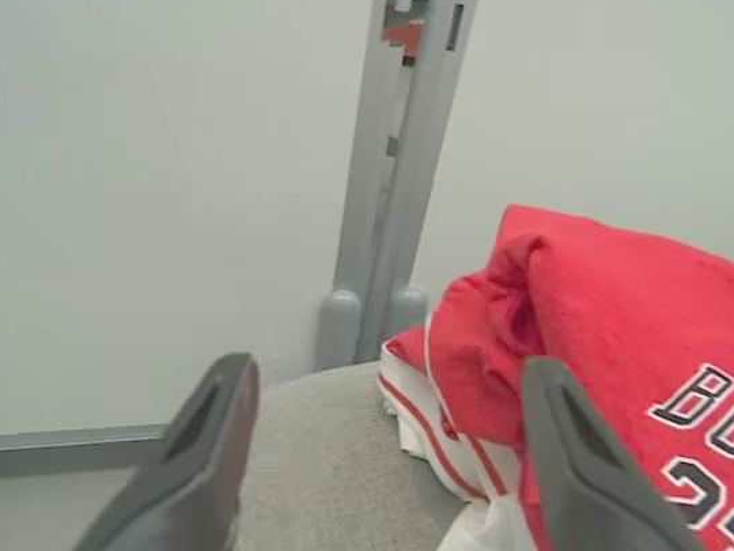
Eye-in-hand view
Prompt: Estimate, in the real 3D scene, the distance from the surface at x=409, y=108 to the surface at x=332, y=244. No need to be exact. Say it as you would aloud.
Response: five inches

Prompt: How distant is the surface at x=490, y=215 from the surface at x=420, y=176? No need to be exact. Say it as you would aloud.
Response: three inches

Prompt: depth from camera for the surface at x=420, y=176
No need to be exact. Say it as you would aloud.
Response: twenty-four inches

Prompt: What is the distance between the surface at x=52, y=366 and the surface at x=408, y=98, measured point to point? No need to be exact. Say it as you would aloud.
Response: sixteen inches

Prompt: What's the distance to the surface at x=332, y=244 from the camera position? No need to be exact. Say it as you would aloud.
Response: twenty-four inches

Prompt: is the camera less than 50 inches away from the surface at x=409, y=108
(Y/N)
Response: Y

